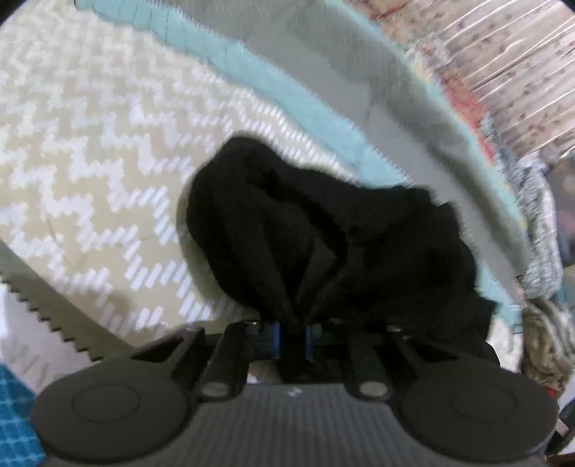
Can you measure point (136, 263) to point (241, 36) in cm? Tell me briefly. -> approx 33.7 cm
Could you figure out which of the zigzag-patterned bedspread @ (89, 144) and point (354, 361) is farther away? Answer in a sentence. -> The farther one is the zigzag-patterned bedspread @ (89, 144).
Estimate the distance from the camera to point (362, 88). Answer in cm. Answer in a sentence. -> It's 39.8 cm away.
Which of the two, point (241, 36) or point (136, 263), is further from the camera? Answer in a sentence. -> It would be point (241, 36).
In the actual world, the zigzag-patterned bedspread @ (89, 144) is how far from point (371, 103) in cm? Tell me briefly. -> Around 42.1 cm, point to point.
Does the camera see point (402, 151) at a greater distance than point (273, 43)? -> Yes.
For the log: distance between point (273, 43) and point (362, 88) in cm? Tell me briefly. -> Roughly 17.4 cm in a straight line.
